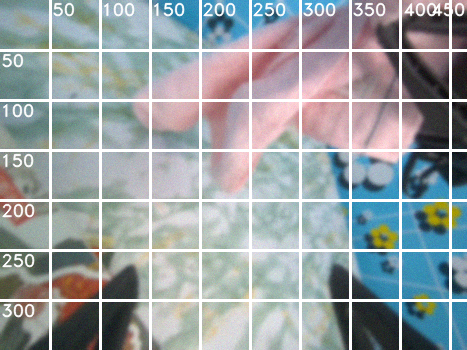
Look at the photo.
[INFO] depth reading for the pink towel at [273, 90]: 6 inches
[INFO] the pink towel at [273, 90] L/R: right
